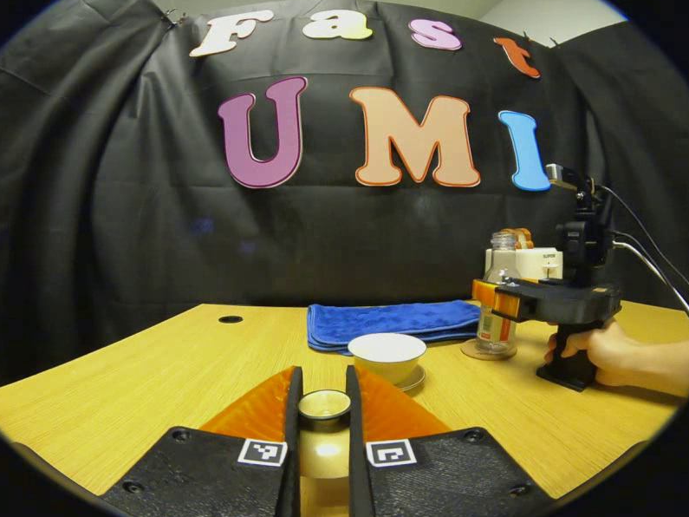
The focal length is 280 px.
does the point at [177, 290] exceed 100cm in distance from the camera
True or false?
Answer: false
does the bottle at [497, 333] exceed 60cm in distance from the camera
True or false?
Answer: false
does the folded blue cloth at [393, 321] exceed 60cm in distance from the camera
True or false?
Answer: false
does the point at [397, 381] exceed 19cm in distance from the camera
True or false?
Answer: true
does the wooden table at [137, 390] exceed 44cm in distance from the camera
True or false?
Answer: false
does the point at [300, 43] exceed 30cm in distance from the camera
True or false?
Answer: true
